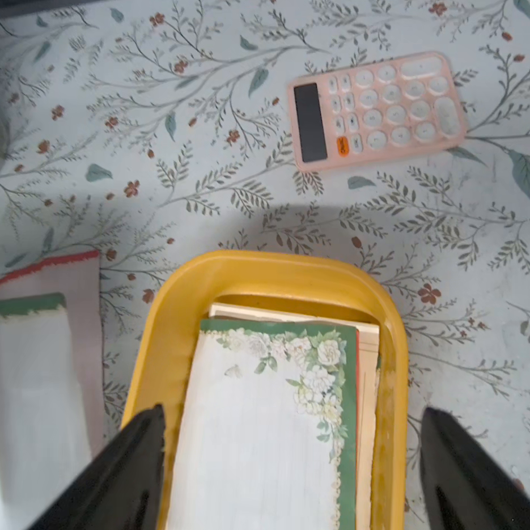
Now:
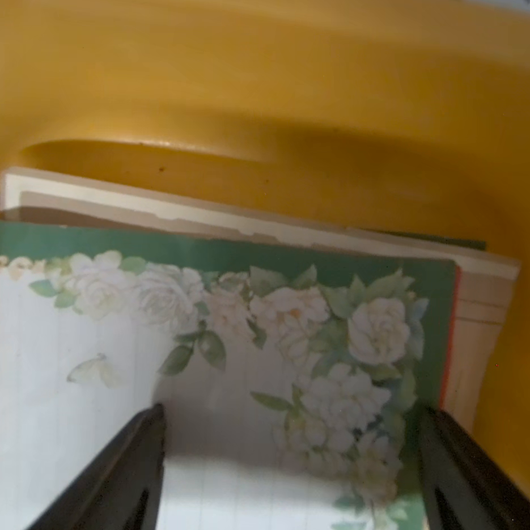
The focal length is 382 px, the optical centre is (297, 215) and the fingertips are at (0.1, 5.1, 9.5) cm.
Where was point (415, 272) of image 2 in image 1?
[340, 330]
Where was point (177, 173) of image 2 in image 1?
[262, 302]
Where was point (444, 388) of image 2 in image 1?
[358, 378]
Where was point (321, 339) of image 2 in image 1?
[309, 356]
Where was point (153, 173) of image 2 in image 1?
[255, 302]
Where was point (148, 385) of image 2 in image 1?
[250, 377]
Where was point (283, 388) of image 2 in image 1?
[296, 377]
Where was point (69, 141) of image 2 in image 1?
[230, 294]
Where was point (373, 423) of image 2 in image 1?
[329, 389]
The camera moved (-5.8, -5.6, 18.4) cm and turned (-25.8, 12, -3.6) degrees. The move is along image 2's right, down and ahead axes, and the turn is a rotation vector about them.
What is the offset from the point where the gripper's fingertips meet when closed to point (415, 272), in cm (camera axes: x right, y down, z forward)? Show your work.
Same point in image 1: (340, 330)
Lens distortion: small
Without the rotation = (340, 330) rotated by (25.8, -12, 3.6) degrees = (257, 154)
Shift in x = 257 - 415 = -158 px
Pixels from centre = 257 - 297 = -40 px
Depth = (focal length * move right - pixels from centre * move ahead) / shift = (382 * (-5.8) - (-40) * 18.4) / (-158) = (-2215.6 - (-736)) / (-158) = -1479.6 / (-158) = 9.4 cm
Right of the camera = (x - centre x) * depth / focal length = (415 - 297) * 9.4 / 382 = 2.9 cm
Down from the camera = (y - centre y) * depth / focal length = (272 - 215) * 9.4 / 382 = 1.4 cm
From the fingertips = (right, down, depth) - fingertips = (2.9, 1.4, 9.4) - (0.1, 5.1, 9.5) = (2.8, -3.7, -0.1) cm
Would the fingertips close on that exact spot? no
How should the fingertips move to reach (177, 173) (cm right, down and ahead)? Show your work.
Same point in image 1: (262, 302)
Lens distortion: small, but non-square pixels can throw off triangulation
Depth by eye: about 9.5 cm
Right of the camera = (x - centre x) * depth / focal length = (177 - 297) * 9.5 / 382 = -3.0 cm
Down from the camera = (y - centre y) * depth / focal length = (173 - 215) * 9.5 / 382 = -1.0 cm
From the fingertips = (right, down, depth) - fingertips = (-3.0, -1.0, 9.5) - (0.1, 5.1, 9.5) = (-3.1, -6.1, 0.0) cm
Would the fingertips close on that exact spot? no
